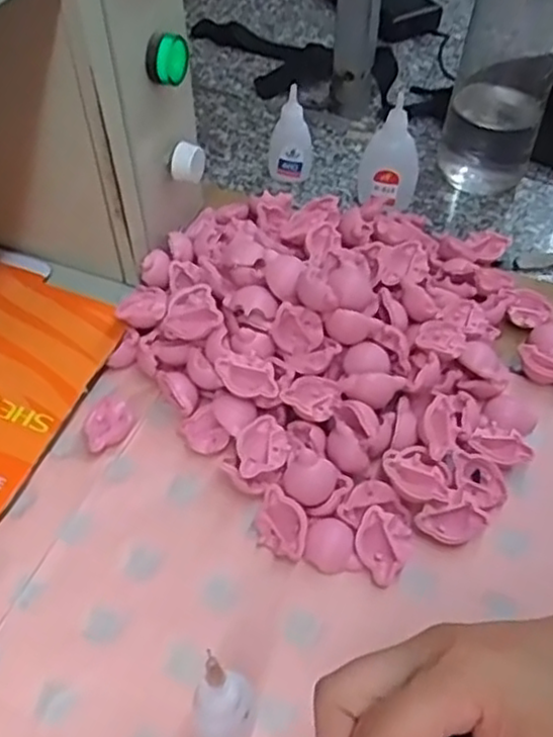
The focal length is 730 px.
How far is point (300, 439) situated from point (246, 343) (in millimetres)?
63

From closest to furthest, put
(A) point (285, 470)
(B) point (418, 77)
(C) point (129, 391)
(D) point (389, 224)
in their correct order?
(A) point (285, 470) → (C) point (129, 391) → (D) point (389, 224) → (B) point (418, 77)

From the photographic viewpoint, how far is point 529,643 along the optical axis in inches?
10.21

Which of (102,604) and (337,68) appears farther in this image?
(337,68)

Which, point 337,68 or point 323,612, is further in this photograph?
point 337,68

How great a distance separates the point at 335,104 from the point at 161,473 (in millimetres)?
386

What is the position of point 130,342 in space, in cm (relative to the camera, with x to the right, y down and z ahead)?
(-8.7, -1.6, 43.6)

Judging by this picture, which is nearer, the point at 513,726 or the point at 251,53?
the point at 513,726

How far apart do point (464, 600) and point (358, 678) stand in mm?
119

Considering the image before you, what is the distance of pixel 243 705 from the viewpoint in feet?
0.95

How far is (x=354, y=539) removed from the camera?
37.6cm

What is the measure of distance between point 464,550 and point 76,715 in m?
0.20

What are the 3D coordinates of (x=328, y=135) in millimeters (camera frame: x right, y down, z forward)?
(45, -201, 623)

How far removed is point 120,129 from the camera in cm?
40.2

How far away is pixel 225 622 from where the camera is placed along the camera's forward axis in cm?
36.1

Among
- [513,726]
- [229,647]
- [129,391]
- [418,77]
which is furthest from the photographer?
[418,77]

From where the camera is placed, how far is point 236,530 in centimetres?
39.1

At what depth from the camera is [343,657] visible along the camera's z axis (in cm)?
35.0

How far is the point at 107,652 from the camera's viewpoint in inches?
13.79

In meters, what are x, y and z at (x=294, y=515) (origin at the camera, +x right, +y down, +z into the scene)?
(0.009, 0.076, 0.376)

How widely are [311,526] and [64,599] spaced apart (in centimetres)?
13.0

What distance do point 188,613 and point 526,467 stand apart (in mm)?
203

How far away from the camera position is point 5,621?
1.169ft
